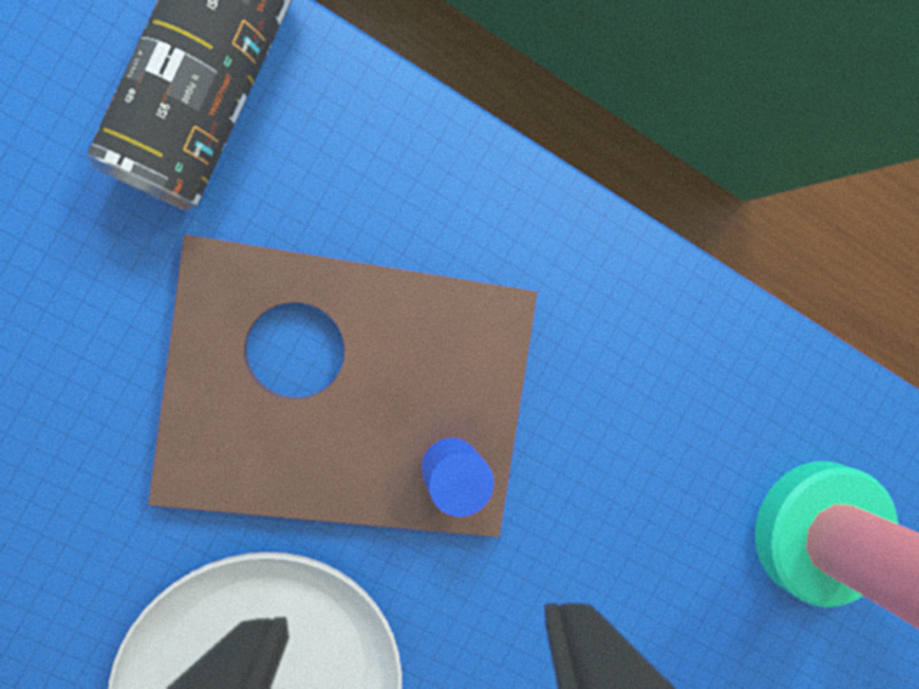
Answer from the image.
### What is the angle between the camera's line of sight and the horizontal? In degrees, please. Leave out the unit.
80

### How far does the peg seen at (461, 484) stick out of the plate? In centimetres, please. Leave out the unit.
3.6

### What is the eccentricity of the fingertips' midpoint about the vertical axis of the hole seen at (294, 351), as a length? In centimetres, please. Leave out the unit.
4.4

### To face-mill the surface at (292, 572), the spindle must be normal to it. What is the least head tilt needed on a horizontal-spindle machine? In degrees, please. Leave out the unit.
66

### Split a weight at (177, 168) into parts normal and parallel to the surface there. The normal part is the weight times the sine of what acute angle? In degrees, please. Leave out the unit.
49

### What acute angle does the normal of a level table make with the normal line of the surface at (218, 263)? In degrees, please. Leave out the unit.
0

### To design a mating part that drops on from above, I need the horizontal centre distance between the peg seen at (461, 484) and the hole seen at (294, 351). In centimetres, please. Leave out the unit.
10.9

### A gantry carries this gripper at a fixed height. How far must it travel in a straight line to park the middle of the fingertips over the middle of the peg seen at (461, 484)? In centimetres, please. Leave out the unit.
6.5

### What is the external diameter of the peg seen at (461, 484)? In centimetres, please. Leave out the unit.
3.4

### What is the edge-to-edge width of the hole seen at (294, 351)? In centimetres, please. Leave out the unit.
5.3

